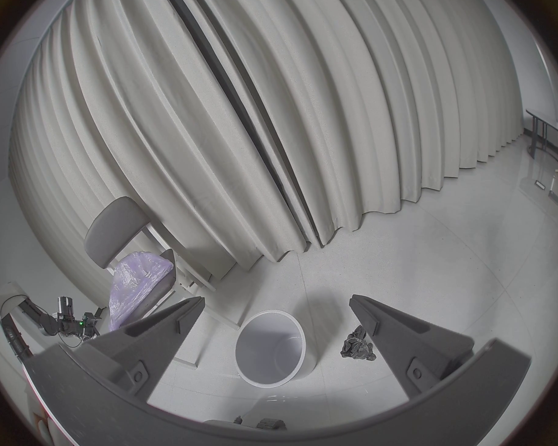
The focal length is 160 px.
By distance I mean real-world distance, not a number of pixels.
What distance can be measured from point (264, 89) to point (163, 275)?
76.4 centimetres

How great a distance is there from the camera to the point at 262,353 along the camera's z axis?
483 millimetres

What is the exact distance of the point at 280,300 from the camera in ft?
2.43

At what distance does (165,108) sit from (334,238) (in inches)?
43.64

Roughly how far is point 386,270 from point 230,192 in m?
0.78

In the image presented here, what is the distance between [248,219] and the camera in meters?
0.76

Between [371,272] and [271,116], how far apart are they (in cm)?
76.6

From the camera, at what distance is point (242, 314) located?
0.75 metres

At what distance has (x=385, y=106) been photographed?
1.587ft

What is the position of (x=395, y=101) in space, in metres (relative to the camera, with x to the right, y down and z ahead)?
(0.519, -0.534, 0.487)

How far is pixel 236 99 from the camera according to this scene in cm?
49.9

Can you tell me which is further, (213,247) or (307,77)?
(213,247)

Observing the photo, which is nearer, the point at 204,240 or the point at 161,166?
the point at 161,166

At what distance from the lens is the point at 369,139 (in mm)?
612

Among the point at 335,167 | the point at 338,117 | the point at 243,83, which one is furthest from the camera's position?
the point at 335,167

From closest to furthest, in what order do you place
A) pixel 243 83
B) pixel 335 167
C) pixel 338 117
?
pixel 243 83
pixel 338 117
pixel 335 167

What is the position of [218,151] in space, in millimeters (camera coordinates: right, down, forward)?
(-256, -305, 605)

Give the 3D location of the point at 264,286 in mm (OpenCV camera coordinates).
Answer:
(-77, 356, 845)

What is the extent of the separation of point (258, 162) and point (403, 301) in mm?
801

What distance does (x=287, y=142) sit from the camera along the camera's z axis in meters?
0.57

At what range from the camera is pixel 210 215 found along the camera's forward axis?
76.3 cm

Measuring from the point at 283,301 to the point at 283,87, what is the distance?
0.94 metres

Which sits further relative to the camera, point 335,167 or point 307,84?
point 335,167
